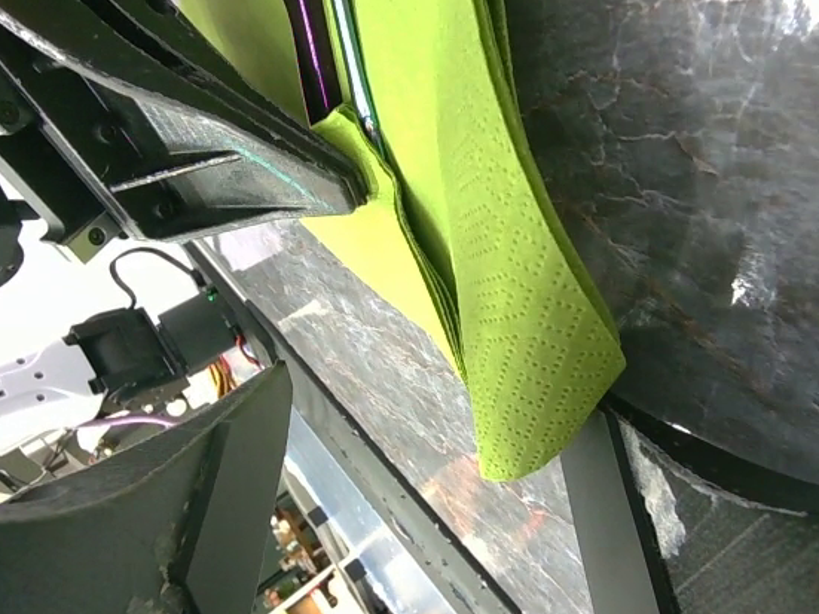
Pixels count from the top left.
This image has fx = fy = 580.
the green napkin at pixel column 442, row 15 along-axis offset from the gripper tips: 3 centimeters
